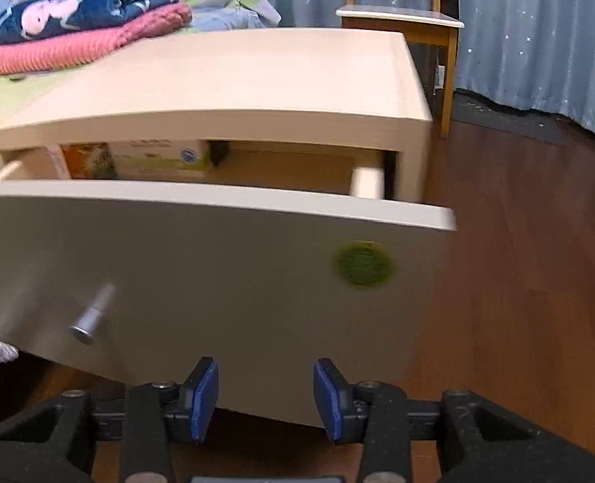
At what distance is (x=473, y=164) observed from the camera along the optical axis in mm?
1210

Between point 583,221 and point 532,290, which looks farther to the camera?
point 583,221

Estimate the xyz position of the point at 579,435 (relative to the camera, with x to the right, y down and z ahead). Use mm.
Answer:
(489, 316, 509)

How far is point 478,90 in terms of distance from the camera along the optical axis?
160.0cm

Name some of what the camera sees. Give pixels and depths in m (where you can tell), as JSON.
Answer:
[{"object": "green sticker", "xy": [363, 263]}, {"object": "upright orange box", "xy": [88, 163], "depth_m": 0.400}, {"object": "metal knob", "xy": [92, 315]}, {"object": "flat green-and-white box", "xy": [159, 159], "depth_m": 0.430}, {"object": "blue curtains", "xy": [576, 1]}]

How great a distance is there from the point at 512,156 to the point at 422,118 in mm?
1251

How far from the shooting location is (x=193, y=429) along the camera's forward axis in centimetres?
8.4

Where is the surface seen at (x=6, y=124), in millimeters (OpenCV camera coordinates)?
(-273, -118, 302)

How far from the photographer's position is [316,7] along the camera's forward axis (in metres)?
1.48

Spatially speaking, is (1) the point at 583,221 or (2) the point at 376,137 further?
(1) the point at 583,221

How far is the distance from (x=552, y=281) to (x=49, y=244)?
94.6 cm

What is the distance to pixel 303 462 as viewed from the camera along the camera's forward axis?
512 mm

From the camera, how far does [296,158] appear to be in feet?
1.53

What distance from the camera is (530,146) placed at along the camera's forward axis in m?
1.34

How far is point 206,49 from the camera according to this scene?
426 mm

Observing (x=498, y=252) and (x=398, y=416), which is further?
(x=498, y=252)

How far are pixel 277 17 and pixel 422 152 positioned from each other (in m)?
1.43

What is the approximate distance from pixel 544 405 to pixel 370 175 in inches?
23.05
